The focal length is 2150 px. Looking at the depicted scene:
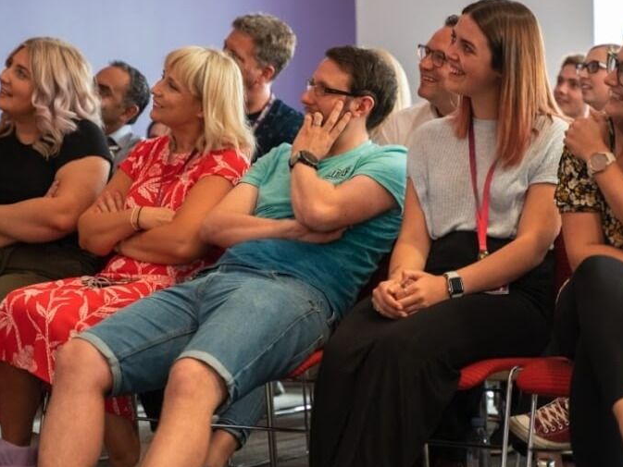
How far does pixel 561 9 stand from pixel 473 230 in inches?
207

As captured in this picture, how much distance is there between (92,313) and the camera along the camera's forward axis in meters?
5.95

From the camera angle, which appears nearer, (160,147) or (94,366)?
(94,366)

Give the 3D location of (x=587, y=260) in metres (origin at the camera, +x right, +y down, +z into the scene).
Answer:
(0.59, 0.06, 4.63)

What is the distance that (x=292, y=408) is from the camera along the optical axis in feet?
30.7

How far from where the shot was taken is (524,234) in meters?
5.29

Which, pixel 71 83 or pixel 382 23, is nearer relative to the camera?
pixel 71 83

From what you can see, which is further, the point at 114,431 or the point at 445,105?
the point at 445,105

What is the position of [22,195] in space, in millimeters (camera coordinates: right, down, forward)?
(-914, -120, 6808)

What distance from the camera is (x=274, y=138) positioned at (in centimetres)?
789

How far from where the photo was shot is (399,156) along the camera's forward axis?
602 cm

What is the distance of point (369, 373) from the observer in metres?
4.95

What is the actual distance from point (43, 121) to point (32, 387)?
1.05 metres

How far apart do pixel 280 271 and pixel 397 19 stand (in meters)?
6.00

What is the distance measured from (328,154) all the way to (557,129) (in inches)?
34.8

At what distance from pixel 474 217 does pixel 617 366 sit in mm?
1220

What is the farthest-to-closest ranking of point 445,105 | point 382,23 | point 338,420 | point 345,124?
1. point 382,23
2. point 445,105
3. point 345,124
4. point 338,420

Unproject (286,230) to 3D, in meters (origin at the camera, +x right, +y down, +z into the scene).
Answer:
(-0.07, -0.01, 5.82)

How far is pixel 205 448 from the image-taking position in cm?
492

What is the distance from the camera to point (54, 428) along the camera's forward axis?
16.4ft

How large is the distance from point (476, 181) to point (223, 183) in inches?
41.5

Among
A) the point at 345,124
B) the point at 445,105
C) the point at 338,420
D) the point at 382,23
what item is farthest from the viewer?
the point at 382,23

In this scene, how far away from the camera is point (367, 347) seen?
197 inches
